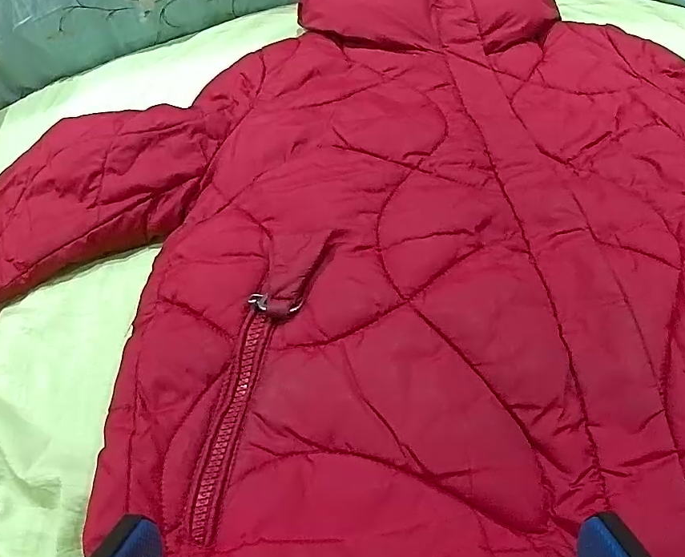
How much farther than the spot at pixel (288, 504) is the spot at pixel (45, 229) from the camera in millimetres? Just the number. 156
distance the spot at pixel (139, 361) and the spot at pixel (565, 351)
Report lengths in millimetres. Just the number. 218
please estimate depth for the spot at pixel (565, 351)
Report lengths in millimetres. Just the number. 226
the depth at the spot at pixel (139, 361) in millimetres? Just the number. 244
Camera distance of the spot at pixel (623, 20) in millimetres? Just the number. 487
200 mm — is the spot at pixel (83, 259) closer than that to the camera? no
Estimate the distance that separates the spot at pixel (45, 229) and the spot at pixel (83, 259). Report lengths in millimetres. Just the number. 47
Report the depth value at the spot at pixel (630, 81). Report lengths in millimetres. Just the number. 380
